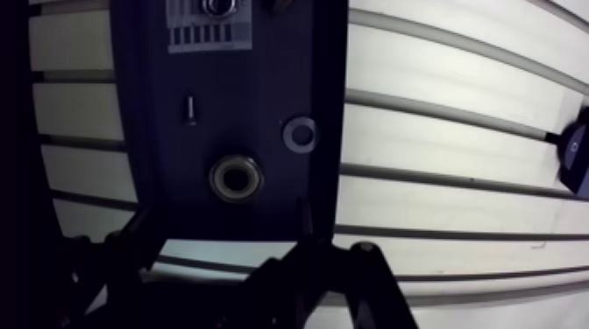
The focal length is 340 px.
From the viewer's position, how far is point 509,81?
194mm

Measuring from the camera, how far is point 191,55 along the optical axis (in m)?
0.182

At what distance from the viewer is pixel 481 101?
201 millimetres

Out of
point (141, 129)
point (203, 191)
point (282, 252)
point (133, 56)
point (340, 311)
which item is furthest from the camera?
point (340, 311)

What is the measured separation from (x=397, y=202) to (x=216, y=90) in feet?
0.487

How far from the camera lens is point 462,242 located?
25.9cm

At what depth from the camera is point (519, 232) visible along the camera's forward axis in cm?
25.8

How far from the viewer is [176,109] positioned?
197mm

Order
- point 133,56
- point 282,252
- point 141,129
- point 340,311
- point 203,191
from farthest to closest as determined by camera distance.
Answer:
point 340,311
point 282,252
point 203,191
point 141,129
point 133,56

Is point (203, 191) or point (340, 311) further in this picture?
point (340, 311)

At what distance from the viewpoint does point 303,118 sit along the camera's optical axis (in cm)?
19.9

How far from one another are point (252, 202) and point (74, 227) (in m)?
0.168

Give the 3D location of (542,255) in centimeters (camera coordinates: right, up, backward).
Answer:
(26.5, -8.6, -27.4)

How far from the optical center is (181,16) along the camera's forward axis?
171 mm

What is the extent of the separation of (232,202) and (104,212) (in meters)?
0.116

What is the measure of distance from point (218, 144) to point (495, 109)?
0.193 meters

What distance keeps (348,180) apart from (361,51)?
88 millimetres

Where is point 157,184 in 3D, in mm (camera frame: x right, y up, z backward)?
(-90, -7, -215)

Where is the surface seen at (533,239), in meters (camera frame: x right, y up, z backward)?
(0.240, -0.065, -0.265)

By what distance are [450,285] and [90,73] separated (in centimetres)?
35.4

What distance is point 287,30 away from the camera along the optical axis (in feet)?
0.581

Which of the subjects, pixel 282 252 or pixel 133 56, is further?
pixel 282 252

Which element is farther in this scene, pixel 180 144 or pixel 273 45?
pixel 180 144
